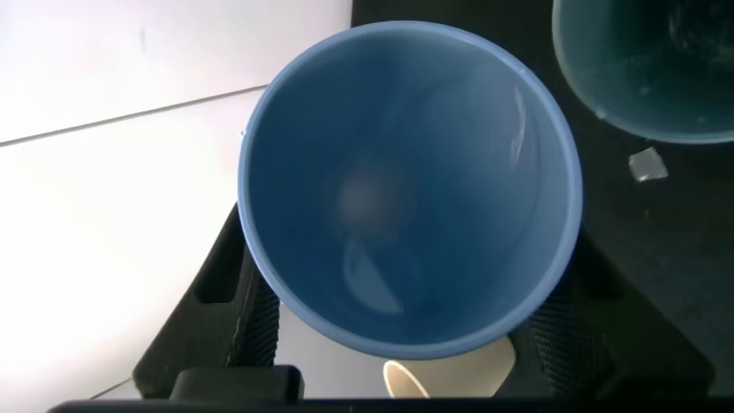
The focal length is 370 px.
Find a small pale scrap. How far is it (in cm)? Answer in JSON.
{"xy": [646, 163], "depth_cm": 18.9}
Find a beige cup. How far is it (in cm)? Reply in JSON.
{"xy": [452, 376], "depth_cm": 30.4}
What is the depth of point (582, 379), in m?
0.075
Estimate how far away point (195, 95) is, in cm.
37.8
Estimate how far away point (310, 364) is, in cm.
61.9
